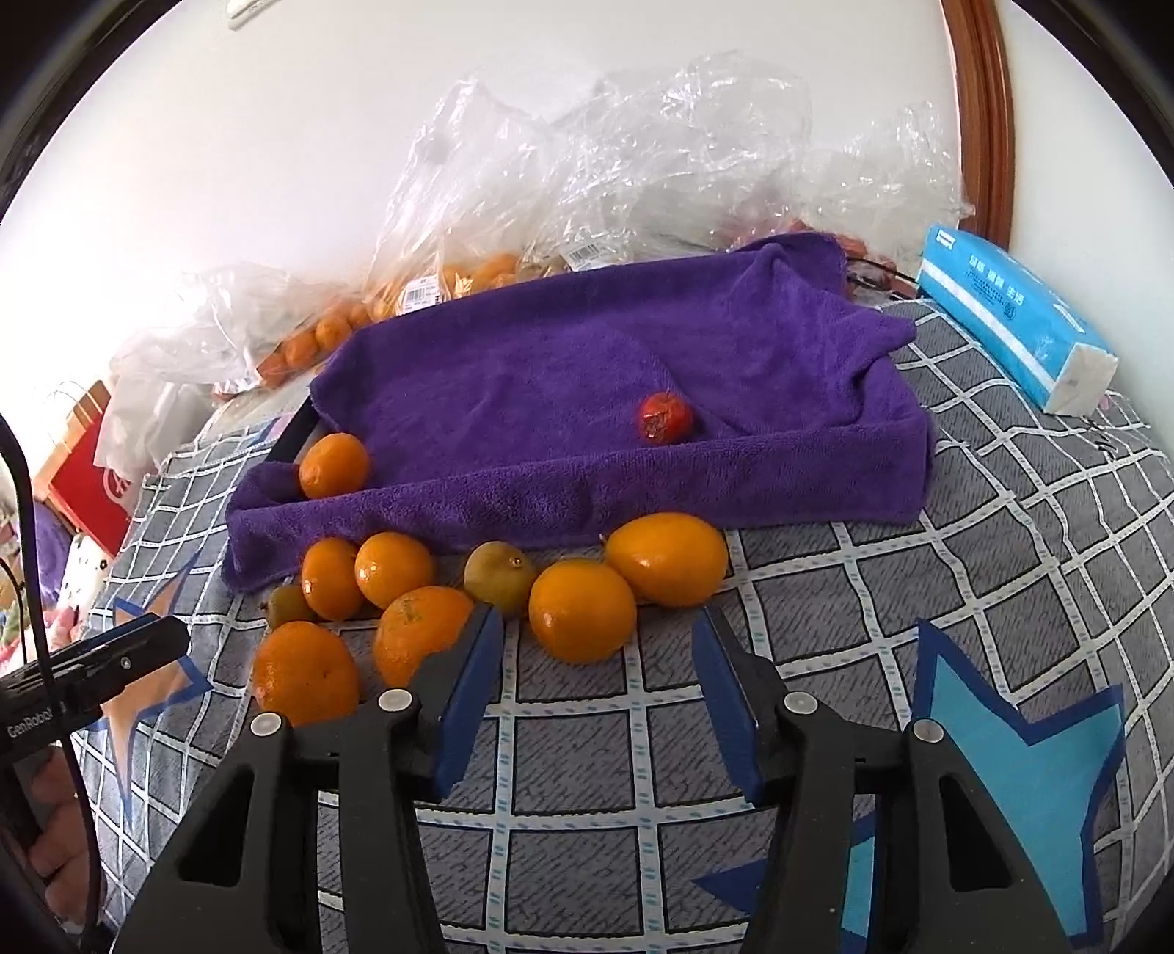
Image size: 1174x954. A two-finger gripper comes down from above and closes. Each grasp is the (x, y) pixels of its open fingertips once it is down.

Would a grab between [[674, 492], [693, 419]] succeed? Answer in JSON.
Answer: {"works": false, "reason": "finger_hits_object"}

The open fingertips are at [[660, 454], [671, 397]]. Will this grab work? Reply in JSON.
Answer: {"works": true}

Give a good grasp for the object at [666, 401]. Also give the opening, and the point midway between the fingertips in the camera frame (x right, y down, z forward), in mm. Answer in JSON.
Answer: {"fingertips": [[626, 412], [706, 438]], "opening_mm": 42, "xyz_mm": [30, -34, 197]}

